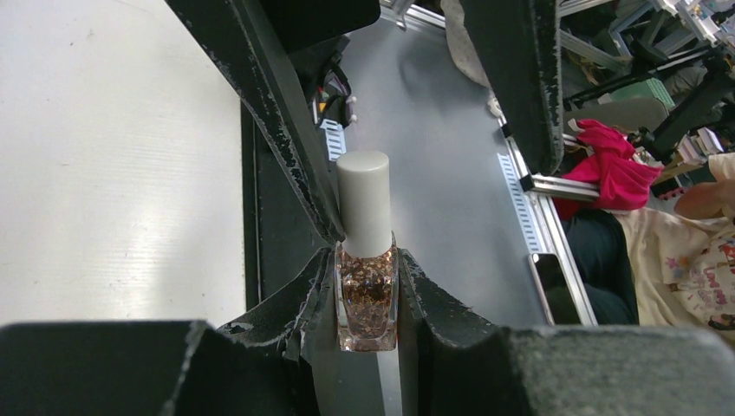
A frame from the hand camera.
[request] Looking at the small polish bottle seen at column 366, row 255 and the white cap seen at column 363, row 177, which would measure shorter in length if you took a ruler to it?
[reply] The white cap.
[request] Picture-wise, does getting the small polish bottle seen at column 366, row 255 to the white cap seen at column 363, row 177 require moving it down or up?
[reply] Up.
